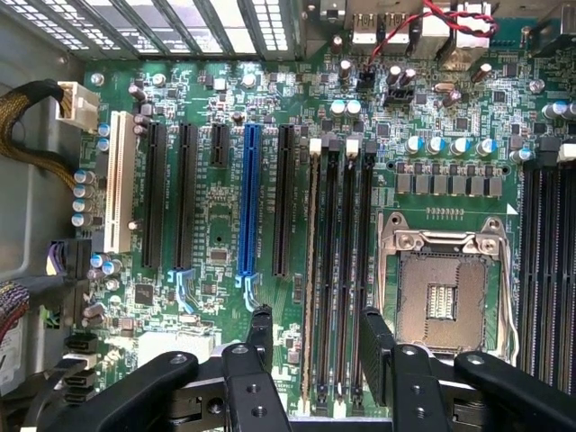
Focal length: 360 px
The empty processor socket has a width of five centimetres.
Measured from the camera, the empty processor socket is twenty-one centimetres away.
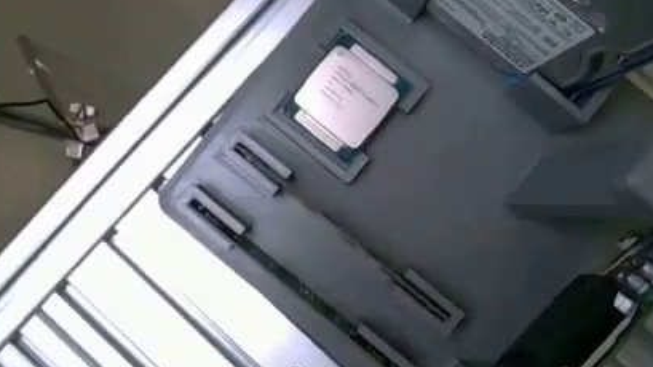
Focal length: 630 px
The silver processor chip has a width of four centimetres.
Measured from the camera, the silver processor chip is thirty-one centimetres away.
